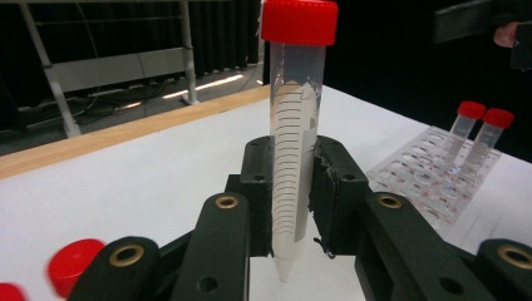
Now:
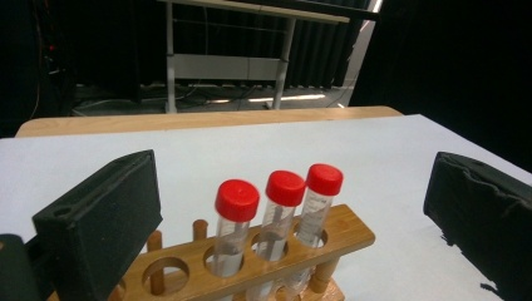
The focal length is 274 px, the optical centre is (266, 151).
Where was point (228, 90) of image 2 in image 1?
[137, 92]
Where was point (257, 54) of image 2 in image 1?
[159, 46]
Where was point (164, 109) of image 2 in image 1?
[64, 130]
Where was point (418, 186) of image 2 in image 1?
hidden
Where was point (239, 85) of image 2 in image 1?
[148, 84]
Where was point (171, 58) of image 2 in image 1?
[50, 70]
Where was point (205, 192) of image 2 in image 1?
[43, 260]
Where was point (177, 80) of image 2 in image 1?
[70, 94]
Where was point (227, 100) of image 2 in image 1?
[139, 103]
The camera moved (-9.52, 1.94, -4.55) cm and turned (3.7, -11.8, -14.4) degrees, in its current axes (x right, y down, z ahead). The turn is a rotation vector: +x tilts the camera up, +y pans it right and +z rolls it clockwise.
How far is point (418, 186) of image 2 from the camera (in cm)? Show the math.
In image 1: hidden, so can't triangulate
Estimated depth ≈ 40.5 cm
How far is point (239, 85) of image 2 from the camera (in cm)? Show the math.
In image 1: (148, 84)
Lens distortion: small
Corrected for the turn = (148, 84) rotated by (-3.7, 11.8, 14.4) degrees = (227, 87)
Disparity in x = 227 - 239 = -12 px
Pixels from centre = 227 - 266 = -39 px
Depth = (focal length × move right - pixels from centre × move ahead) / disparity = (274 × (-9.52) - (-39) × (-4.55)) / (-12) = (-2608.48 - 177.45) / (-12) = -2785.93 / (-12) = 232.2 cm
